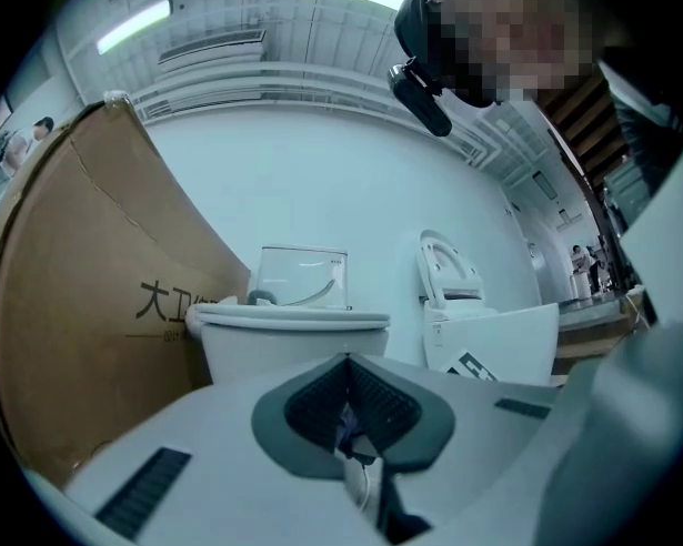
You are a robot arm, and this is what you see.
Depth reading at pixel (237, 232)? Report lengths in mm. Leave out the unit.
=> 828
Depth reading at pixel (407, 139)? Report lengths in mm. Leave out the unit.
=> 1587
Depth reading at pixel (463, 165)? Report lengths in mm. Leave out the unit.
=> 1766
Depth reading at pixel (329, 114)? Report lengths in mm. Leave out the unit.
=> 1417
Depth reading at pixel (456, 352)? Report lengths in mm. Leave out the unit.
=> 591
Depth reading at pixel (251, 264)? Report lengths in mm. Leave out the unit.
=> 798
